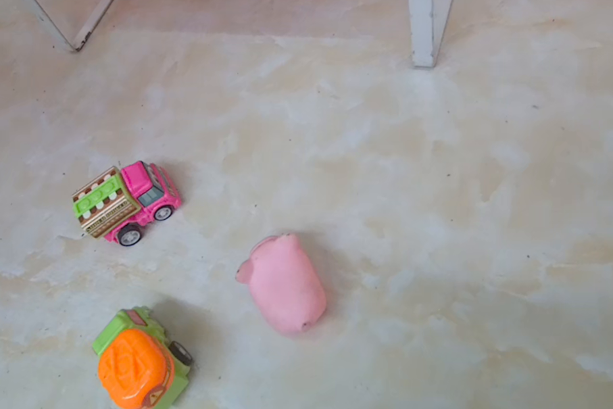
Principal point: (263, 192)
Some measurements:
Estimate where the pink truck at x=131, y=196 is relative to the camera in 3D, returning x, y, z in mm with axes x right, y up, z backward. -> [-77, -8, -244]
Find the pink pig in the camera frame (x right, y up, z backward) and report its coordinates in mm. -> [2, -40, -199]
